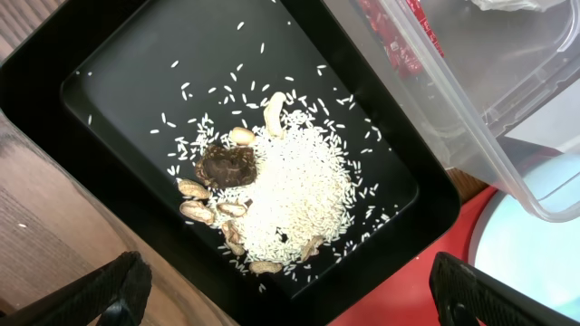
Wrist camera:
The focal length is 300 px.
Counting only the direction the gripper points, the black tray at (110, 159) is ahead of the jaw tips by 12.3 cm.
